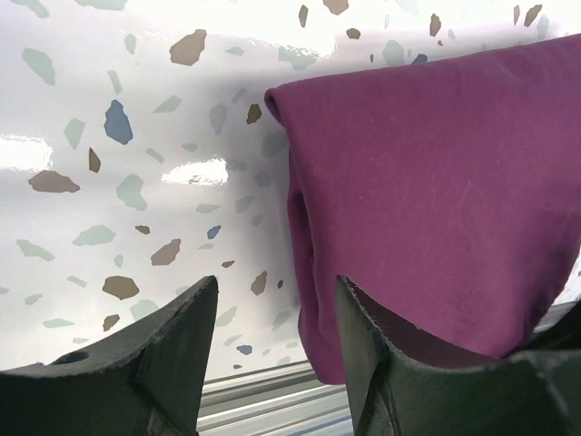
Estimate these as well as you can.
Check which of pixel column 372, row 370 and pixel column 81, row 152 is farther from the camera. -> pixel column 81, row 152
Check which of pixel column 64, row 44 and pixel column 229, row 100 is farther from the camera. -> pixel column 229, row 100
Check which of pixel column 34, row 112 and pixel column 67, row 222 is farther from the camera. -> pixel column 67, row 222
